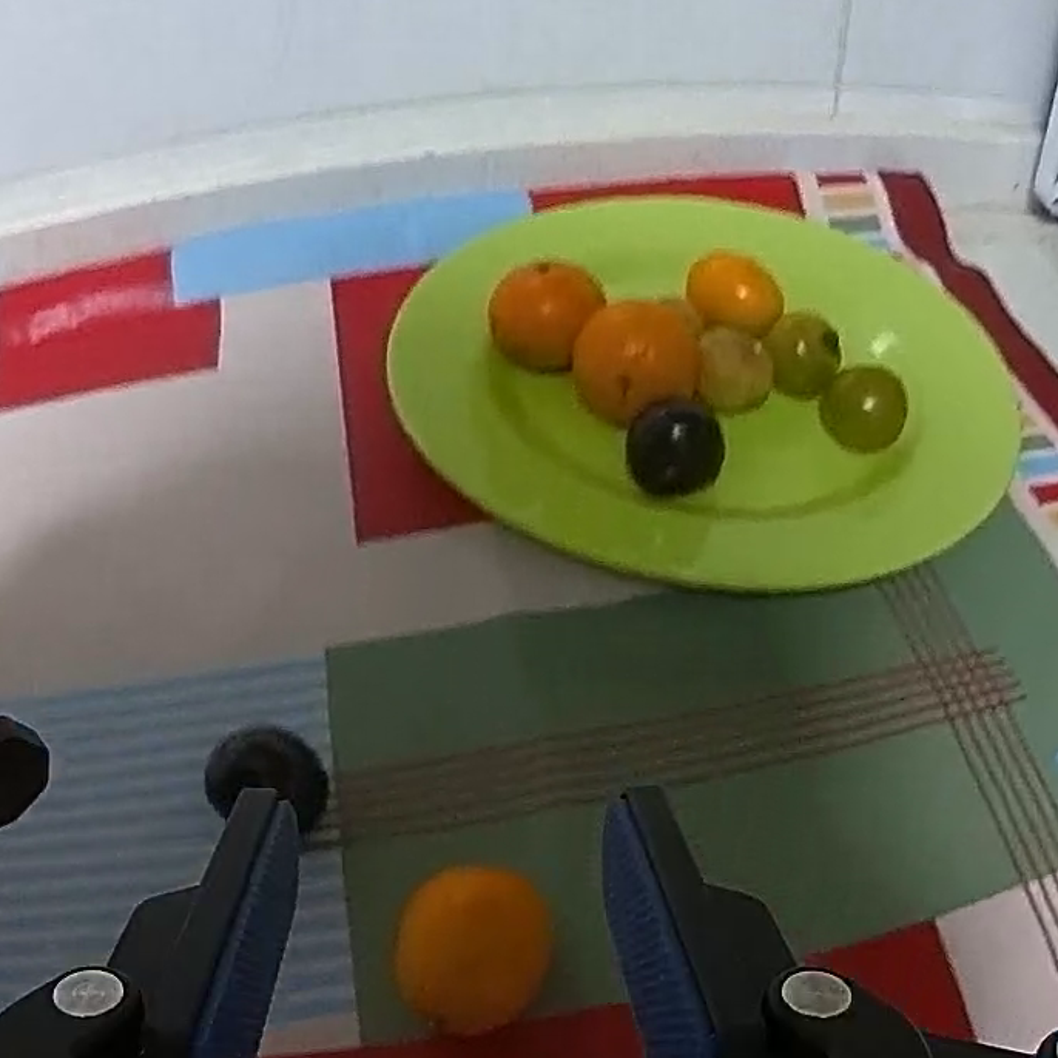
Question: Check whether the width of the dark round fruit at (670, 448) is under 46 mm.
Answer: yep

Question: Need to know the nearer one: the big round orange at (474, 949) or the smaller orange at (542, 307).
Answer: the big round orange

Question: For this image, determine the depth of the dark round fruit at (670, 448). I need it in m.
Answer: approximately 0.267 m

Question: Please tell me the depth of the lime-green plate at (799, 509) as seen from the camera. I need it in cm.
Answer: approximately 27.2 cm

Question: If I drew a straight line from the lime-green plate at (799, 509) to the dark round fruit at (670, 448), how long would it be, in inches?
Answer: approximately 1.8 in

